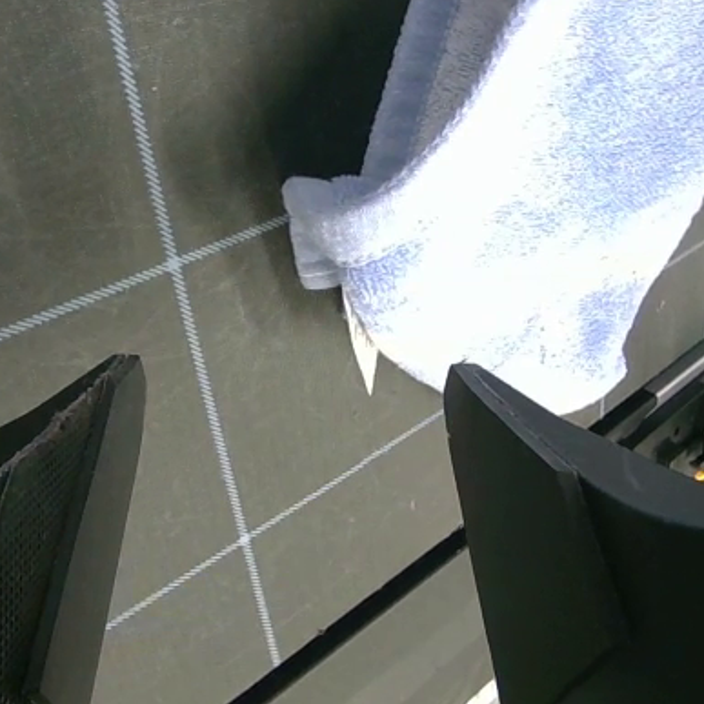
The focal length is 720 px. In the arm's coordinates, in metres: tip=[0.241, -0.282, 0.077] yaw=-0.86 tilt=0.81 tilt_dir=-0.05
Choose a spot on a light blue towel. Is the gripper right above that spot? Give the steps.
Light blue towel: at (588, 37)
Spot straight below the gripper: (157, 290)
Error right in the picture ~ 0.104 m
Error up in the picture ~ 0.067 m
Picture right, in the arm's axes = (cos(yaw), sin(yaw)) = (cos(-0.86), sin(-0.86)) = (0.652, -0.758)
Picture up, in the arm's axes = (-sin(yaw), cos(yaw)) = (0.758, 0.652)
Move = error right * picture right + error up * picture up = 0.104 * (0.652, -0.758) + 0.067 * (0.758, 0.652) = (0.119, -0.035) m
Goal = tip + move = (0.241, -0.282) + (0.119, -0.035) = (0.360, -0.317) m
Length of the move = sqrt(0.119**2 + (-0.035)**2) = 0.124 m
Lined up (within 0.02 m)? 0.124 >= 0.02, so no
